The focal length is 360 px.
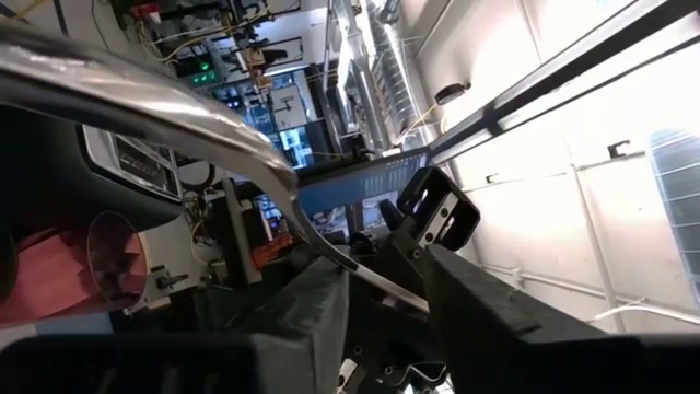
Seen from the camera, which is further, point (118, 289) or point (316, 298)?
point (118, 289)

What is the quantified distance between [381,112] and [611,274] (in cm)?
323.0

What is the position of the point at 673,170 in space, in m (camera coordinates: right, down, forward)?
(1.370, -0.130, 1.498)

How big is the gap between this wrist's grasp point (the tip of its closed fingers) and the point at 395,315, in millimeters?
76

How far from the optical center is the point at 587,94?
1.36 meters

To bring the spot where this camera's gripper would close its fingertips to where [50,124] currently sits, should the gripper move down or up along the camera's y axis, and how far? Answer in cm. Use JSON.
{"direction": "up", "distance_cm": 7.6}

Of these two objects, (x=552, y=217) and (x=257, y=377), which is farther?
(x=552, y=217)

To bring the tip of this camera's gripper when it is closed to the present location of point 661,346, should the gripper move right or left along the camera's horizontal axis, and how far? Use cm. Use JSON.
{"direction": "right", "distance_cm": 2.0}

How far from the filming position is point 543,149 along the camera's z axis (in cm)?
268.1

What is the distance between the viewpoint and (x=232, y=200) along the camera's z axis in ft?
3.14

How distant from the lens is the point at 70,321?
446 millimetres

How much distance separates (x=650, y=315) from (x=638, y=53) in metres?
1.80

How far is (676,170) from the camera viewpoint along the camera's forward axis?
4.880 feet

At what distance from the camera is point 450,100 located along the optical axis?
3475 millimetres

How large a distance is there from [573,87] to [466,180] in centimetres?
274.2

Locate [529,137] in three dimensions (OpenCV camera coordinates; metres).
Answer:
(1.402, -0.501, 2.789)

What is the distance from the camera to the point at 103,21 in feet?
8.95

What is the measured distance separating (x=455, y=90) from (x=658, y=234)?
6.543ft

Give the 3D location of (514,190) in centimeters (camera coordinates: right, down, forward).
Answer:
(146.3, -8.8, 318.9)

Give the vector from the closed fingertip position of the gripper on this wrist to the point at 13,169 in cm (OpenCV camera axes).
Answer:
(-25.3, -4.2, 14.2)

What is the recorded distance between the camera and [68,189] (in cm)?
27.2

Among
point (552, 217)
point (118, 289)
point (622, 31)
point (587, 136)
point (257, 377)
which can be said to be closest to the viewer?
point (257, 377)

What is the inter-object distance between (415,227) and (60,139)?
10.60 inches

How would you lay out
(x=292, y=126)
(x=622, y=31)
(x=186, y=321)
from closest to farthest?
(x=186, y=321), (x=622, y=31), (x=292, y=126)

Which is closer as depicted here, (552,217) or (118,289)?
(118,289)

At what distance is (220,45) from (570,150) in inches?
143.34

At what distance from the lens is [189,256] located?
3.01 meters
